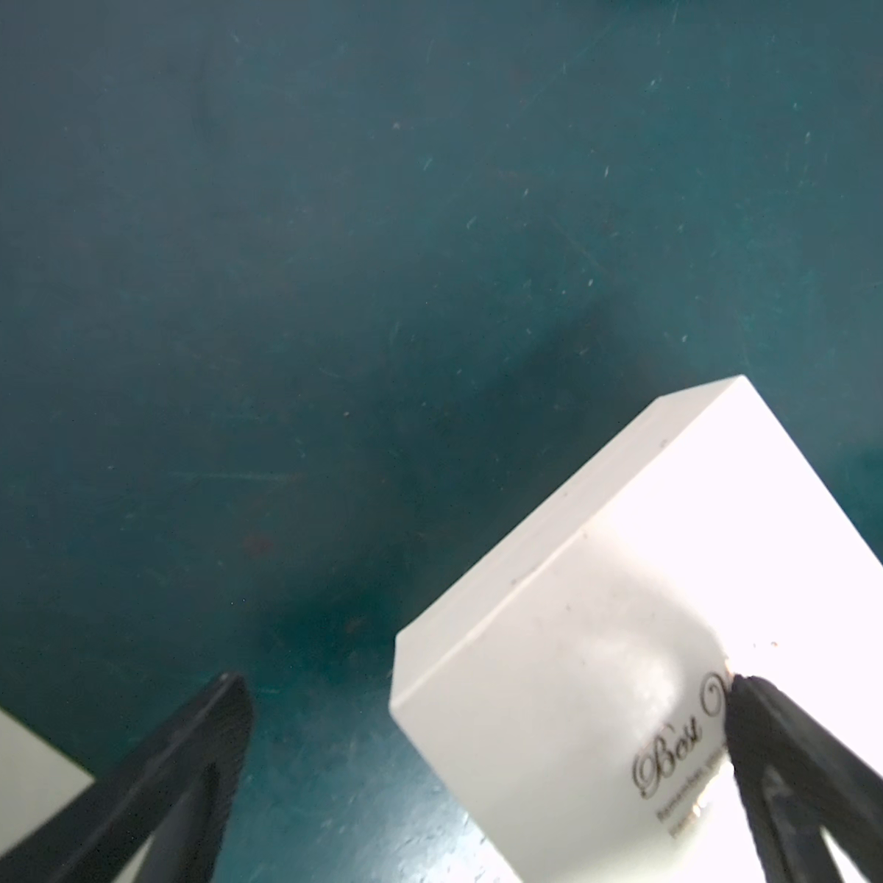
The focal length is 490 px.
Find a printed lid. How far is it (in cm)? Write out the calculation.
Position in the image: (671, 583)
Opposite edges: (485, 833), (872, 552)
Size in pixels = sqrt((872 - 485)^2 + (833 - 552)^2) = 478 px
True size: about 8.8 cm
Depth = focal length * true size / size in pixels = 490 * 8.8 / 478 = 9.0 cm
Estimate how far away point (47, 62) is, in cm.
11.6
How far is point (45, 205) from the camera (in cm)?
11.4
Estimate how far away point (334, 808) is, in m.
0.115
